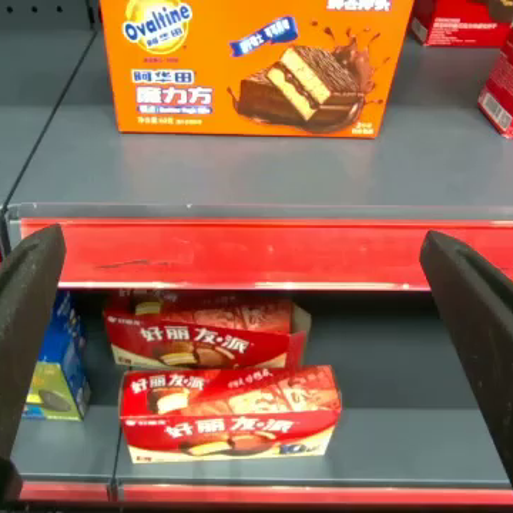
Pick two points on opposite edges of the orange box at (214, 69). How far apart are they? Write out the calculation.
Real span ≈ 17.6 cm
Edge pixels: (110, 69), (394, 69)
Span in pixels = 394 - 110 = 284 px
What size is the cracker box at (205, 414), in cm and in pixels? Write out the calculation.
Real span ≈ 23.4 cm
Edge pixels: (122, 417), (340, 411)
Span in pixels = sqrt((340 - 122)^2 + (417 - 411)^2) = 218 px
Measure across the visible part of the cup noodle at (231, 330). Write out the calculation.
Real span ≈ 25.6 cm
Edge pixels: (105, 328), (308, 332)
Span in pixels = sqrt((308 - 105)^2 + (332 - 328)^2) = 203 px
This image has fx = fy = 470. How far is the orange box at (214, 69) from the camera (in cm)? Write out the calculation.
Depth = focal length * real span / span in pixels = 470 * 17.6 / 284 = 29.1 cm
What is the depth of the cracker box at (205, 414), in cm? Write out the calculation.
Depth = focal length * real span / span in pixels = 470 * 23.4 / 218 = 50.4 cm
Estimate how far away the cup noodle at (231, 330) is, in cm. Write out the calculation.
Depth = focal length * real span / span in pixels = 470 * 25.6 / 203 = 59.3 cm
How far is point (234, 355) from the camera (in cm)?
60.4
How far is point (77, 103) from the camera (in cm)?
36.2
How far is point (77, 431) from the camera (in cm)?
57.7
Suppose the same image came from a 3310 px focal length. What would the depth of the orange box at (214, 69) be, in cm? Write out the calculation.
Depth = focal length * real span / span in pixels = 3310 * 17.6 / 284 = 205.1 cm
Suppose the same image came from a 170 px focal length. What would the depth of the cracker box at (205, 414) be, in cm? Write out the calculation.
Depth = focal length * real span / span in pixels = 170 * 23.4 / 218 = 18.2 cm
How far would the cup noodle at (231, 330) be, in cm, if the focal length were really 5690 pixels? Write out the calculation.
Depth = focal length * real span / span in pixels = 5690 * 25.6 / 203 = 717.6 cm
